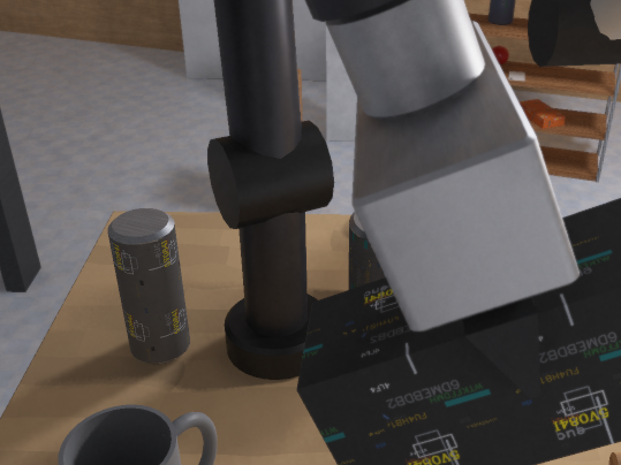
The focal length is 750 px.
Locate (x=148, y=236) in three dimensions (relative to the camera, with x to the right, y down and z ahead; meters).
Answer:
(-0.128, 0.003, 0.601)

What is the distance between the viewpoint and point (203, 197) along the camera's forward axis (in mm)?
2548

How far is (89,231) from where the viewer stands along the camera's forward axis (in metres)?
2.373

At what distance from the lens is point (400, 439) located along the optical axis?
32.0 centimetres

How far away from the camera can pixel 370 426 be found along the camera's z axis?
0.319 meters

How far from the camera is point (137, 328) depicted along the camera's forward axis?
64.7cm

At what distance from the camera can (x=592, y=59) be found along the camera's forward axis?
2.780ft

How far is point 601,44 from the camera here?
0.827 m

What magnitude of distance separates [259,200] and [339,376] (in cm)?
26.5

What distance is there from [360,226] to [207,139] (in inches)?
92.50

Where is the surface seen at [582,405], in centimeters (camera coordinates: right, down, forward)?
(11.3, 7.2, 30.4)

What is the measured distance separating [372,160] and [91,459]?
0.338 metres

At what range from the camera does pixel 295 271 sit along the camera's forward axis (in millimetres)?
617

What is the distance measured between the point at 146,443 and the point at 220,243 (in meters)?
0.359

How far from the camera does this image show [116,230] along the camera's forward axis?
23.93 inches

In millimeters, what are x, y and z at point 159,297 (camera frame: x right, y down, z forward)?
(-125, 54, 630)

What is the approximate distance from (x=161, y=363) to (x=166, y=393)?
0.113ft
